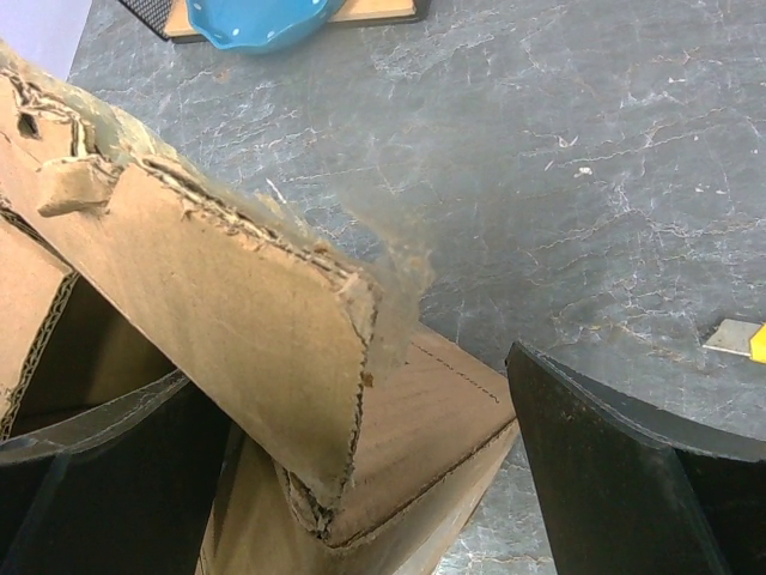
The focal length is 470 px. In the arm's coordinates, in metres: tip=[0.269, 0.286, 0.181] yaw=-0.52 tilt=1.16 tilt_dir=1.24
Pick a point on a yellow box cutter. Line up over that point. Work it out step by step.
Yellow box cutter: at (740, 338)
Going straight down, the gripper lands at: (484, 382)
Offset right in the image: about 0.138 m
Offset up in the image: about 0.017 m
Image right, in the arm's axes = (cos(yaw), sin(yaw)) = (cos(-0.52), sin(-0.52)) = (0.868, -0.497)
Image up, in the arm's axes = (-sin(yaw), cos(yaw)) = (0.497, 0.868)
Move = offset right * image right + offset up * image up = 0.138 * (0.868, -0.497) + 0.017 * (0.497, 0.868) = (0.128, -0.054) m
Goal = tip + move = (0.269, 0.286) + (0.128, -0.054) = (0.397, 0.232) m
Length of the move = sqrt(0.128^2 + (-0.054)^2) = 0.139 m
Lined up to begin with (within 0.02 m)? 0.139 >= 0.02, so no
